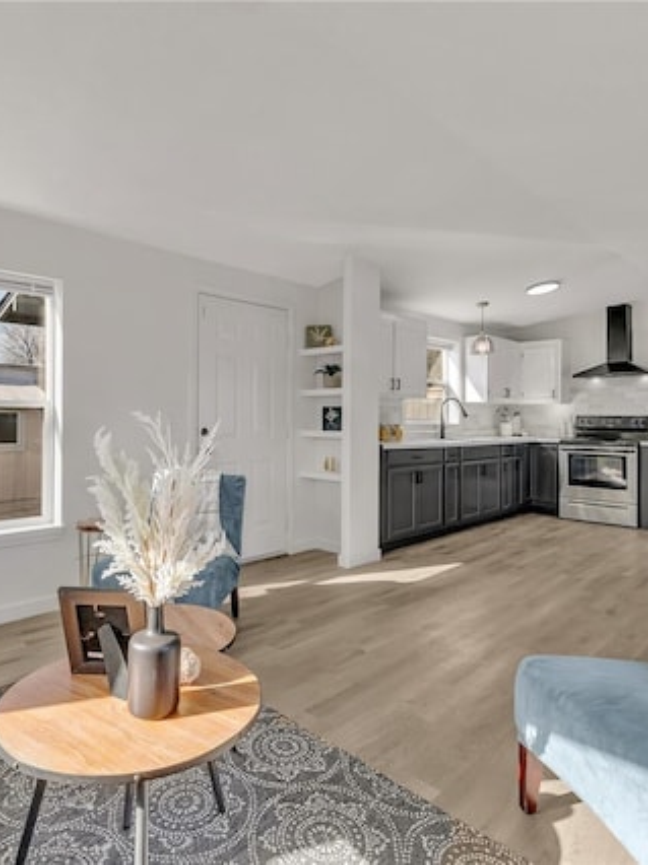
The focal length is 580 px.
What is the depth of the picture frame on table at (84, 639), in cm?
155.1
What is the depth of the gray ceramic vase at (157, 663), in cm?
136.9
